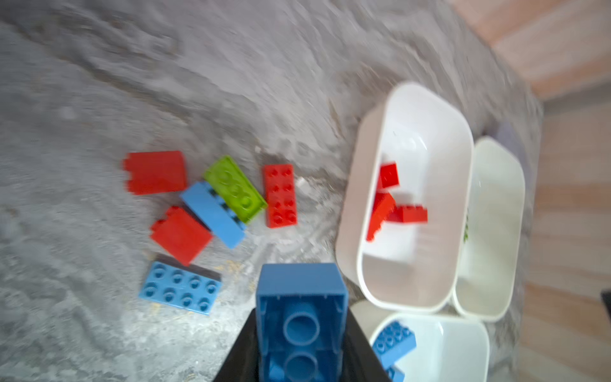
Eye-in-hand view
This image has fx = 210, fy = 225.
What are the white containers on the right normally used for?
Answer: They are normally used for storing or sorting small items.
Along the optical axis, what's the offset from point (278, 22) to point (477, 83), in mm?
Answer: Around 172 mm.
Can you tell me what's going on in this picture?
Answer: A gripper holds a blue toy brick above a grey marbled surface, with red, blue and green bricks scattered about and white bins on the right holding more bricks.
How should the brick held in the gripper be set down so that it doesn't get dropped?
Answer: Lower it gently until it rests on a surface, then open the gripper slowly.
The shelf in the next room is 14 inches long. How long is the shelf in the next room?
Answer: The shelf in the next room is 14 inches long.
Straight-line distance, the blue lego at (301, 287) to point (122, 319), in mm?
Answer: Around 210 mm.
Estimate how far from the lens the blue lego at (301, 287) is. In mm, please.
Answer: Around 73 mm.
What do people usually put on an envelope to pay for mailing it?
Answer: A postage stamp
